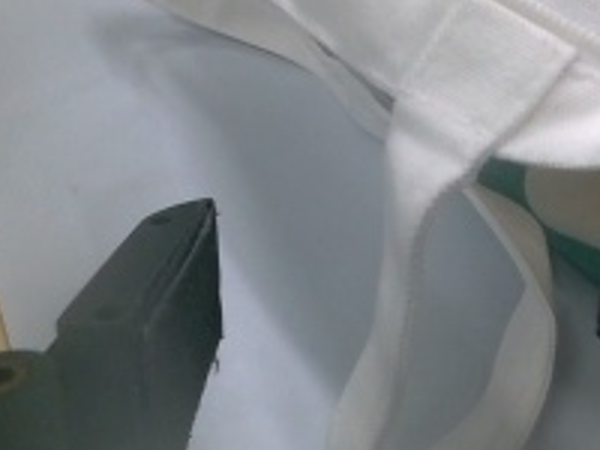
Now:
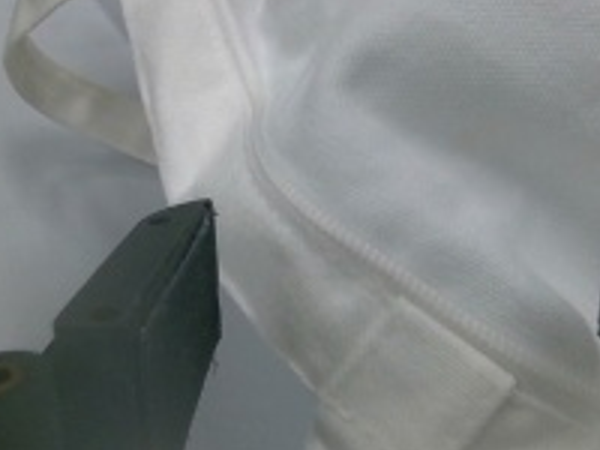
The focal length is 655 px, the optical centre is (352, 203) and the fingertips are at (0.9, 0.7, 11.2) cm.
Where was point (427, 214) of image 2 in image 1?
out of view
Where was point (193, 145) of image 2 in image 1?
out of view
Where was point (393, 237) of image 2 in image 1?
out of view
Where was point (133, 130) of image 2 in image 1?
[211, 3]
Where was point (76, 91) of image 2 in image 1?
out of view
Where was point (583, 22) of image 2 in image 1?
out of view
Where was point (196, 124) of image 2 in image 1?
out of view
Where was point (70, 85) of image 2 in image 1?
out of view
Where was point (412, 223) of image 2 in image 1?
out of view
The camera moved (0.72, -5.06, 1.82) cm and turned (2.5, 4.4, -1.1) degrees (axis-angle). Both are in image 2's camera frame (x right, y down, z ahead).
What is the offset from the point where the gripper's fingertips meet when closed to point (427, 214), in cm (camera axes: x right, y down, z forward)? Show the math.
Match in image 1: out of view, so can't triangulate
Estimated depth ≈ 10.4 cm
Right of the camera = (x - centre x) · depth / focal length = (427 - 352) · 10.4 / 655 = 1.2 cm
Down from the camera = (y - centre y) · depth / focal length = (214 - 203) · 10.4 / 655 = 0.2 cm
Offset = (right, down, depth) - fingertips = (1.2, 0.2, 10.4) - (0.9, 0.7, 11.2) = (0.3, -0.5, -0.8) cm
Is that point where the fingertips would close? yes
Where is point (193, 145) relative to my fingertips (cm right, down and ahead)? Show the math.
Match in image 1: out of view, so can't triangulate
Estimated depth ≈ 16.2 cm
Right of the camera = (x - centre x) · depth / focal length = (193 - 352) · 16.2 / 655 = -3.9 cm
Down from the camera = (y - centre y) · depth / focal length = (145 - 203) · 16.2 / 655 = -1.4 cm
Offset = (right, down, depth) - fingertips = (-3.9, -1.4, 16.2) - (0.9, 0.7, 11.2) = (-4.8, -2.1, 5.0) cm
Is that point where the fingertips would close? no
